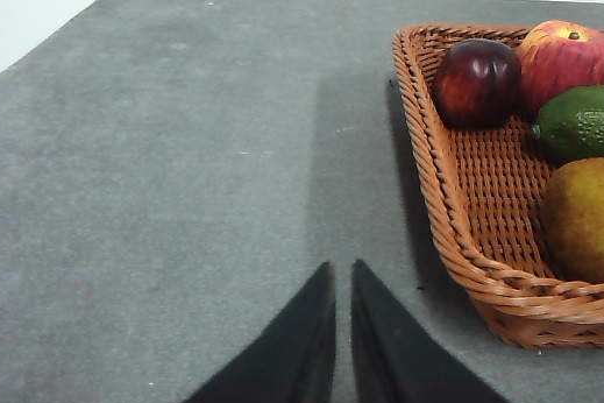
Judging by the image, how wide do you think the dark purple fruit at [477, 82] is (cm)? 6.0 centimeters
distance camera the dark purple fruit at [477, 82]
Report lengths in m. 0.365 meters
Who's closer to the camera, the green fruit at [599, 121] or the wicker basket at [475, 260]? The wicker basket
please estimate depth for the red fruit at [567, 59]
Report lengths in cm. 36.5 centimeters
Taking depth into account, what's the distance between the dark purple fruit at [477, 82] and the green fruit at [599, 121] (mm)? 81 millimeters
